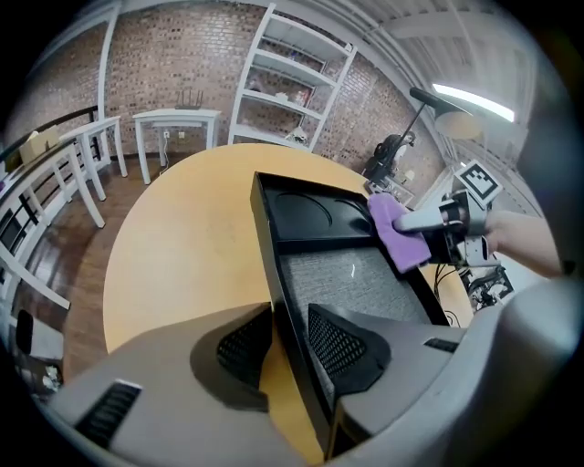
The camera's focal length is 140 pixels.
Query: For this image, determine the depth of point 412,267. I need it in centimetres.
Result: Roughly 16.6 cm.
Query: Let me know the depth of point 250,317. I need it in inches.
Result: Roughly 3.2 in.
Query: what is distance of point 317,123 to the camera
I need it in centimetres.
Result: Roughly 178.0 cm.
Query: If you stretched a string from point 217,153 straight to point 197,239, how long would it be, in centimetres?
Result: Roughly 28.7 cm.
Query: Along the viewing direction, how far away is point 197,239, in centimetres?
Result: Roughly 13.3 cm.
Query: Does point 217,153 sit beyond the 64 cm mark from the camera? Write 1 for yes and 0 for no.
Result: 0
